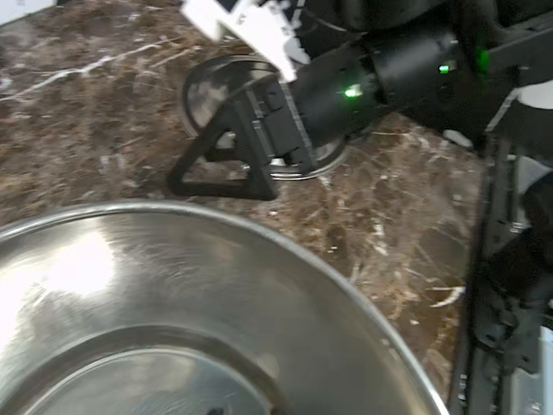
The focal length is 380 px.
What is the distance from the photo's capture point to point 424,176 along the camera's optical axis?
0.56m

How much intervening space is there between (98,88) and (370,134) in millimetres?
401

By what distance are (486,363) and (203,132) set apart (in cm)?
36.0

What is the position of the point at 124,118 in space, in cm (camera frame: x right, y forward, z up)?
(-19.9, 47.7, 10.8)

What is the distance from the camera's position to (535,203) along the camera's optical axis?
0.39m

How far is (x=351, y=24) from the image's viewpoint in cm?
24.2

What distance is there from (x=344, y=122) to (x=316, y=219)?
202 mm

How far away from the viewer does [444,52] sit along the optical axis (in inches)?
9.65

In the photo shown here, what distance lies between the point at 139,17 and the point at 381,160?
1.516 ft

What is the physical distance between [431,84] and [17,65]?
1.681 ft

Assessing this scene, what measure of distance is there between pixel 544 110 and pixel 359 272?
45.5cm

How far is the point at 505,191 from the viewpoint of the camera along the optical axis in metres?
0.59

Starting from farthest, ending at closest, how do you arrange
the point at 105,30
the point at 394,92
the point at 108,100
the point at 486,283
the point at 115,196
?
the point at 105,30 > the point at 108,100 > the point at 486,283 > the point at 115,196 > the point at 394,92

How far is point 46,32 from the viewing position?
54.3 cm

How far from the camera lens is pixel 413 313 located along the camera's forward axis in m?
0.41

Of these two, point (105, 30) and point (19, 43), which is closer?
point (19, 43)

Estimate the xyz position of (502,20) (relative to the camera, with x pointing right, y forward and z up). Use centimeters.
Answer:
(12.7, 22.6, 9.9)

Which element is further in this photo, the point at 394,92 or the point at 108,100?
the point at 108,100

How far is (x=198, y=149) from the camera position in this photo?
0.24 meters

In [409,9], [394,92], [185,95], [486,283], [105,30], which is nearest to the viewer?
[409,9]

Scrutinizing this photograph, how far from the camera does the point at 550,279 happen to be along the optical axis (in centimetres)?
40.7

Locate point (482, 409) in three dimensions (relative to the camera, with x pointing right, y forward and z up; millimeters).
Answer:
(192, 370, -178)

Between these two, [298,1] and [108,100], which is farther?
[298,1]
